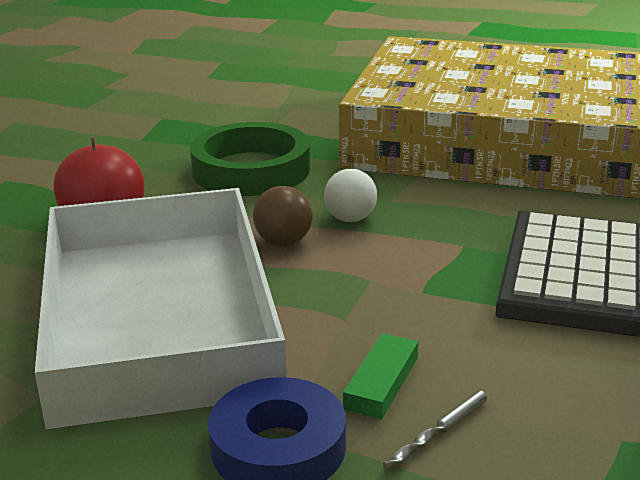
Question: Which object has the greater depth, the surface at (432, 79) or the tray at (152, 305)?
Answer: the surface at (432, 79)

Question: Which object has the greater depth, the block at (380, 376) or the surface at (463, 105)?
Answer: the surface at (463, 105)

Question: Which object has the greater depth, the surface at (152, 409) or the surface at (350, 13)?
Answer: the surface at (350, 13)

